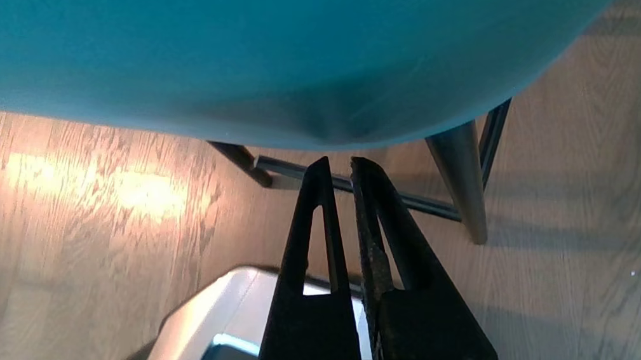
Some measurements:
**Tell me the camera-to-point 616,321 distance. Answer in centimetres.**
60.3 cm.

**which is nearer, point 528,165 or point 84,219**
Point 528,165.

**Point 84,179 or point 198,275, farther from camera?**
Point 84,179.

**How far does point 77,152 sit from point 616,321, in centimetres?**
113.0 cm.

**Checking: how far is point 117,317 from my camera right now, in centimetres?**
87.8 cm.

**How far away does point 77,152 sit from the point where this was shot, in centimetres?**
98.8 cm.

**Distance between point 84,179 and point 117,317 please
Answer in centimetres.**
33.5 cm.

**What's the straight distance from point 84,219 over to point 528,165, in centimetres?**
94.0 cm.

